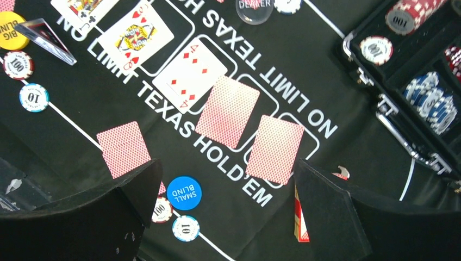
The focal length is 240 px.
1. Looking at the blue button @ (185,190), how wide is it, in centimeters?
roughly 4.9 cm
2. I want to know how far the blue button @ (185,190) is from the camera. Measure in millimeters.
roughly 338 mm
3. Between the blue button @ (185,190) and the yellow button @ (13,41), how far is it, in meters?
roughly 0.310 m
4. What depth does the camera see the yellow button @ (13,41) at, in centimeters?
roughly 31.8 cm
